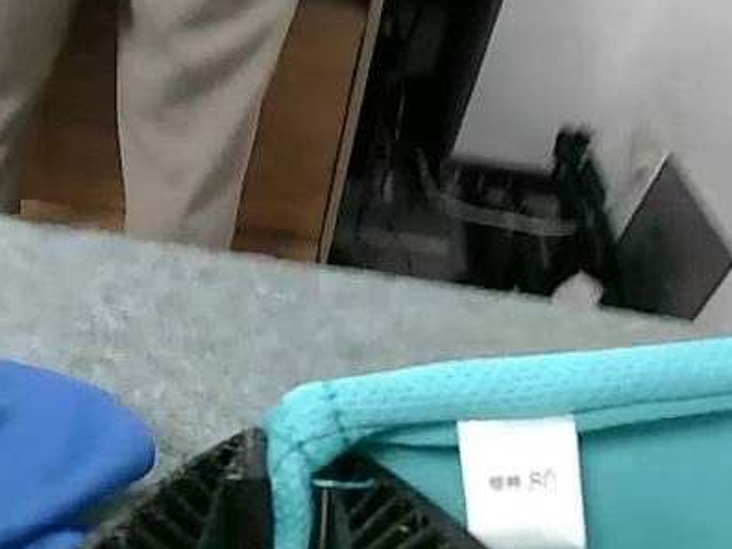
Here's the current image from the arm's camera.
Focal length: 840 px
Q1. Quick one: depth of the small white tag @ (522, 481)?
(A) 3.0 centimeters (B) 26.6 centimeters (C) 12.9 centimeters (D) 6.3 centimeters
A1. C

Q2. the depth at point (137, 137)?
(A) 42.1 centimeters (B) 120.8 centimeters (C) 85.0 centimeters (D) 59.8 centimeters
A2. C

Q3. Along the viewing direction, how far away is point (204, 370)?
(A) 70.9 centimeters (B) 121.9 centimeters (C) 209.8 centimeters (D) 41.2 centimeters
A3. D

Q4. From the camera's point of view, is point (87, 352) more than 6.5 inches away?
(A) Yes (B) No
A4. A

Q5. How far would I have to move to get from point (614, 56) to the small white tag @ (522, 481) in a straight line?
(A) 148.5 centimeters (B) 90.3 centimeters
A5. A

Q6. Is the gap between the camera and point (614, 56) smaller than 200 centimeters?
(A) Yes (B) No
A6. A

